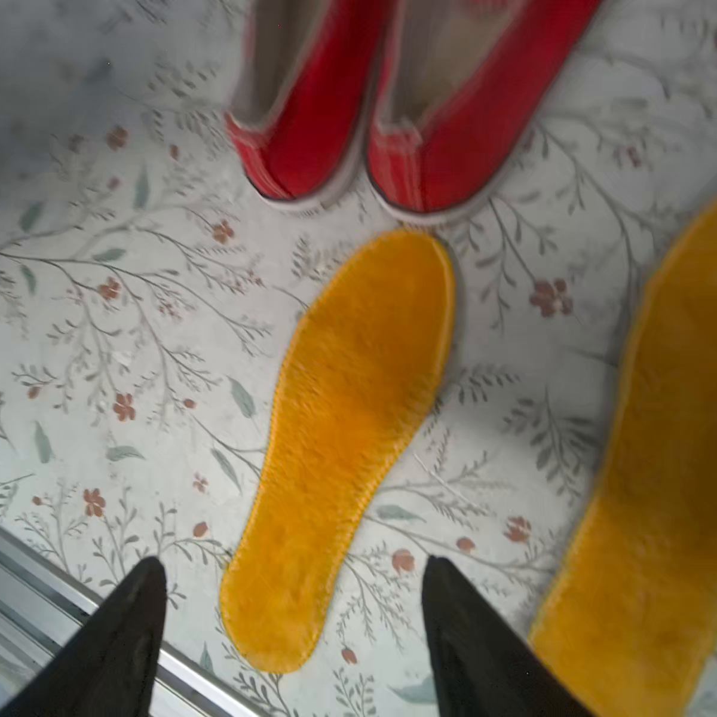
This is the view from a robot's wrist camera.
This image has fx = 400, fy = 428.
**Work out how much the end effector should move sideways and vertically to point at the shoe seen at (474, 55).
[1] right: 7 cm and up: 11 cm
[2] left: 7 cm and down: 11 cm
[3] left: 7 cm and up: 11 cm
[4] right: 7 cm and down: 11 cm**
[1]

**Fingertips to the fuzzy yellow insole seen at (366, 357): how far?
[1] 13 cm
[2] 23 cm**
[1]

**Is the gripper going to be short of the shoe seen at (474, 55) even after moving 9 cm in the direction it points?
[1] Yes
[2] No**
[1]

